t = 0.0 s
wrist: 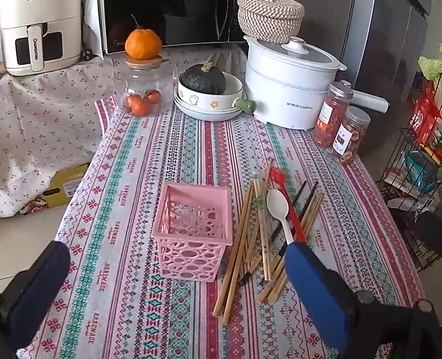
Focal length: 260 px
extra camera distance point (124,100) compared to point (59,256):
44.7 cm
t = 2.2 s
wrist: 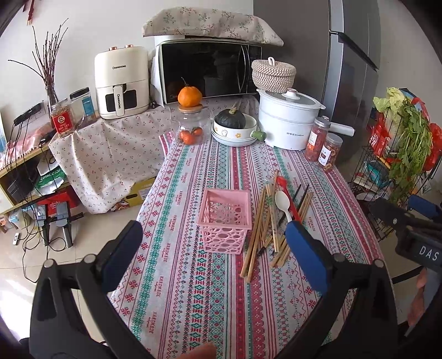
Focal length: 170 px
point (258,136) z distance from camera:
51.6 cm
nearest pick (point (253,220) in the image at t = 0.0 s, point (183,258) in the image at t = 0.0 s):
point (183,258) in the image at t = 0.0 s
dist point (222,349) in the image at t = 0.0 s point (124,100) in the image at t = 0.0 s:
52.1 cm
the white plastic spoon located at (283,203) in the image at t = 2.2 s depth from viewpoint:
36.9 cm
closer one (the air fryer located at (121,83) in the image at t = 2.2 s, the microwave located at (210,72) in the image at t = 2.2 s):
the air fryer
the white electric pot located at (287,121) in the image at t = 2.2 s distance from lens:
47.9 cm
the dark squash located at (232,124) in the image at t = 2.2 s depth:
52.7 cm
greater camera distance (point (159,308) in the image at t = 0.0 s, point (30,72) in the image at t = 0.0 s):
point (30,72) in the image at t = 0.0 s
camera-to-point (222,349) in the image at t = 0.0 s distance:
24.0 cm
